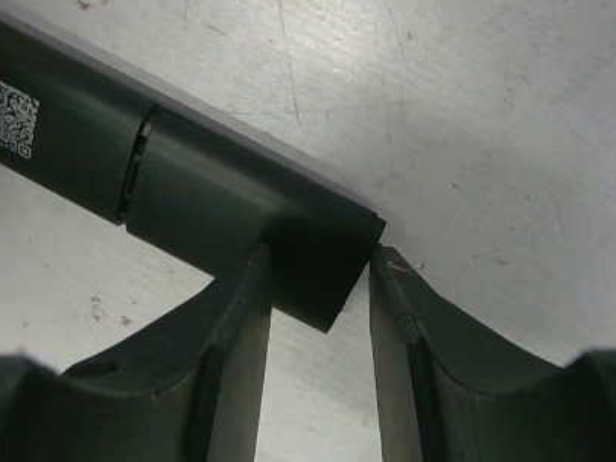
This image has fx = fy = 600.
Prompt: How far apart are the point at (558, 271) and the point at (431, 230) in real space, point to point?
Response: That's roughly 3.2cm.

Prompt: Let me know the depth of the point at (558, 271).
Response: Roughly 14.4cm from the viewpoint.

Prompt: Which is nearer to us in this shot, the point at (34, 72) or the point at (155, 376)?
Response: The point at (155, 376) is the nearer one.

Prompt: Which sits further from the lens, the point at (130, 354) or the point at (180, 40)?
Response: The point at (180, 40) is more distant.

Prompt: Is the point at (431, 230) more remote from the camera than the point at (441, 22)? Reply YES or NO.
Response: YES

